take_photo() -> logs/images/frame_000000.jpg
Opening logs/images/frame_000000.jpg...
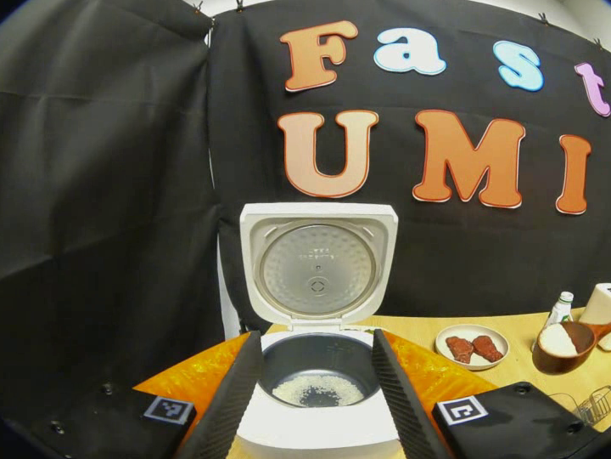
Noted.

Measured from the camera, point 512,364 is 42 cm away.
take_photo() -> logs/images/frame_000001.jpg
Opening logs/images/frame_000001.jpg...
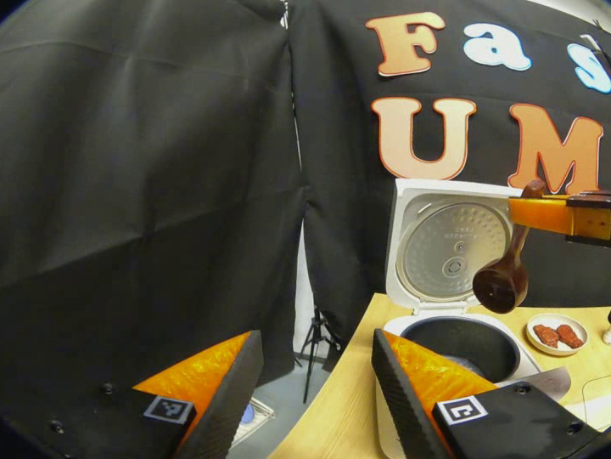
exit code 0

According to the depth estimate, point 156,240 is 48 cm from the camera.
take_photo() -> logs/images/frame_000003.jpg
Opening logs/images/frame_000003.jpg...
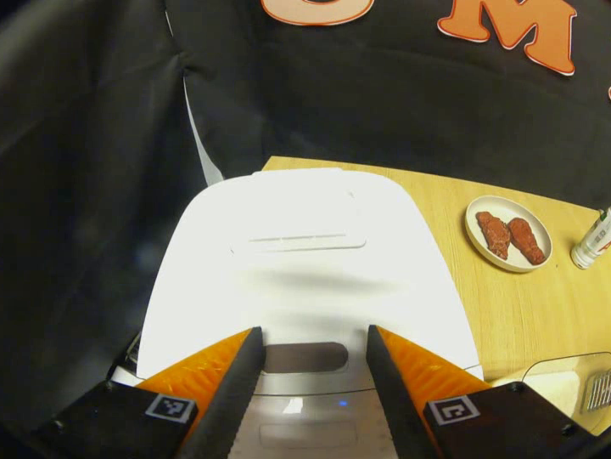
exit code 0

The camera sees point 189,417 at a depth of 7 cm.
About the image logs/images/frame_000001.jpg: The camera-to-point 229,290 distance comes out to 70 cm.
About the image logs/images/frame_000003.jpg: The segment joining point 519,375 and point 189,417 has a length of 38 cm.
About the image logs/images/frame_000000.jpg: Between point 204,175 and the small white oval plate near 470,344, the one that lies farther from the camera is point 204,175.
